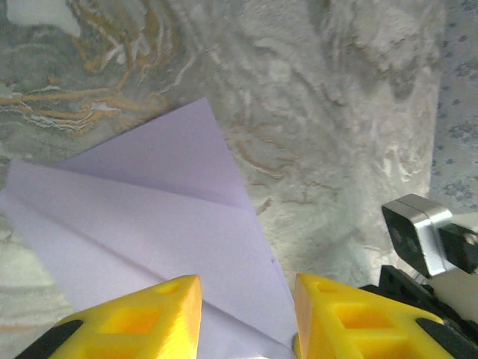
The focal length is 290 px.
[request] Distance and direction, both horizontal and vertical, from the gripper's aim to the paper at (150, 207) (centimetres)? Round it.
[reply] Move 5 cm left and 0 cm up.
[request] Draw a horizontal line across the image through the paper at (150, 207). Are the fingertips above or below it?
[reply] The fingertips appear below the paper at (150, 207) in the image.
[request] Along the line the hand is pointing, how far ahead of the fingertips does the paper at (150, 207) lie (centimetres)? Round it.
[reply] 5 cm in the pointing direction.
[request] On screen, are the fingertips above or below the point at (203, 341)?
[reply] In the image, the fingertips are above the point at (203, 341).
